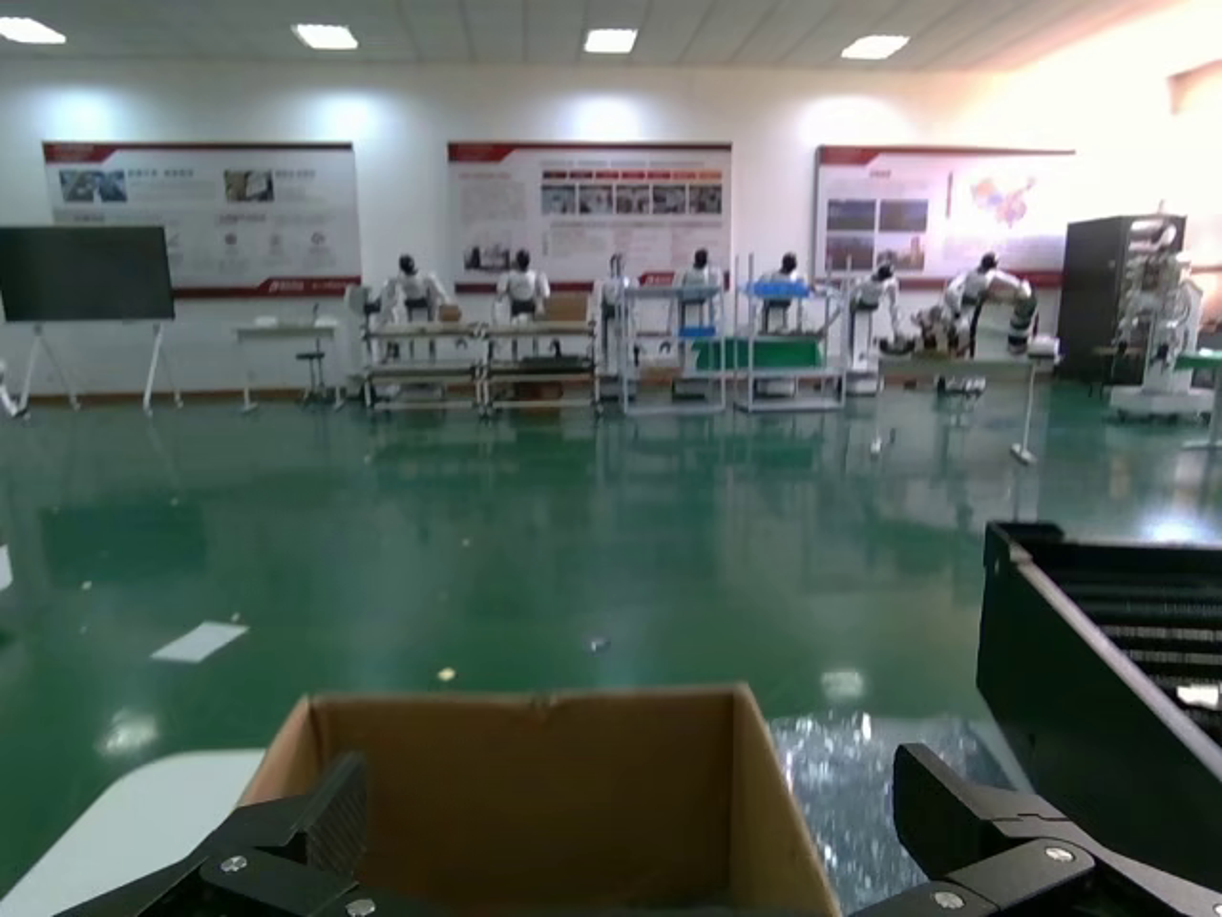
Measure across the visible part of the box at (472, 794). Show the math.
Physical size ~ 24.8 cm
Opposite edges: (247, 790), (793, 801)
Apparent size = sqrt((793 - 247)**2 + (801 - 790)**2) = 546 px
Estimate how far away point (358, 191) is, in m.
7.577
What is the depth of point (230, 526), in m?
3.884
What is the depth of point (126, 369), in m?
7.283
